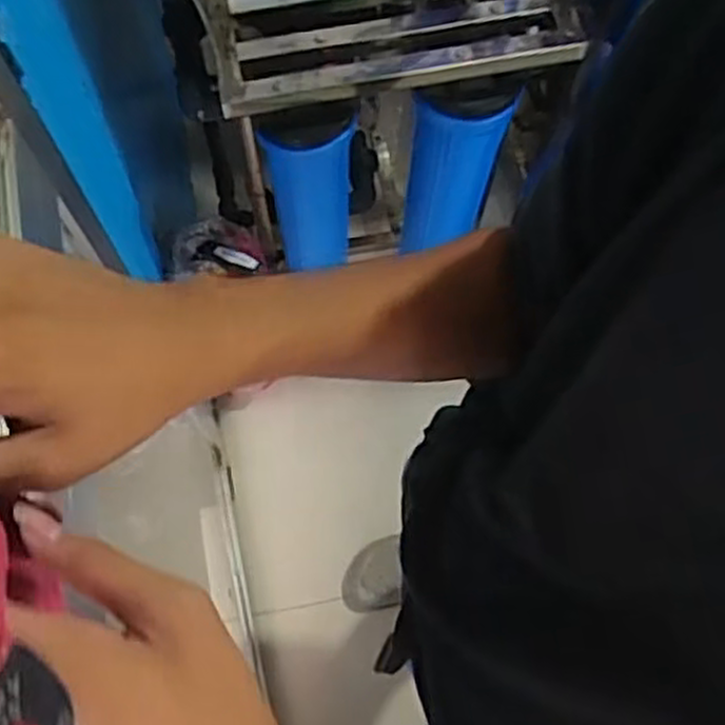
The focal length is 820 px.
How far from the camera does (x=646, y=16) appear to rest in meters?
0.276

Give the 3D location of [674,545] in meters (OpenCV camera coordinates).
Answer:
(0.101, 0.059, 0.279)

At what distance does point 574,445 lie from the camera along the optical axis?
334 mm

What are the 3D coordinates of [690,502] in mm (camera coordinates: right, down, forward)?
(102, 43, 270)

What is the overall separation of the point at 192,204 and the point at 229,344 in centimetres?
125.0

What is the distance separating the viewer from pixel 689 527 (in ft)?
0.894

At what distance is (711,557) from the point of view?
10.43 inches

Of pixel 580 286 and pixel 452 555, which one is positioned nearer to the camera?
pixel 580 286

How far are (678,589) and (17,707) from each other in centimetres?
20.3

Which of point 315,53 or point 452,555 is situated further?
point 315,53

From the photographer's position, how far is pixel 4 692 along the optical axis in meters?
0.209

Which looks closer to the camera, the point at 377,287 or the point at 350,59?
the point at 377,287

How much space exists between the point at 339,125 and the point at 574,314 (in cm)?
64.2

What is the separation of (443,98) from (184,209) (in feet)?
2.338

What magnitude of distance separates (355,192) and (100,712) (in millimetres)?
1280

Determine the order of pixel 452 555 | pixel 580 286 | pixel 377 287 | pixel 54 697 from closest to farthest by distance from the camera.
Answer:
pixel 54 697, pixel 580 286, pixel 377 287, pixel 452 555

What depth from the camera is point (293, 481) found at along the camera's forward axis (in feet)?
4.468

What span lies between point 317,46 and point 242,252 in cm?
29.6

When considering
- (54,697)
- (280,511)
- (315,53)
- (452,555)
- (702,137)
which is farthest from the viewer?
(280,511)

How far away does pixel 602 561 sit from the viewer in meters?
0.320

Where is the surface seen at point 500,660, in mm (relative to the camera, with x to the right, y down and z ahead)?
(63, 138, 401)

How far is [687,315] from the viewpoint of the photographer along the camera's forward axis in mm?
265

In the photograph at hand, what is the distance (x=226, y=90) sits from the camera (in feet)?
2.777
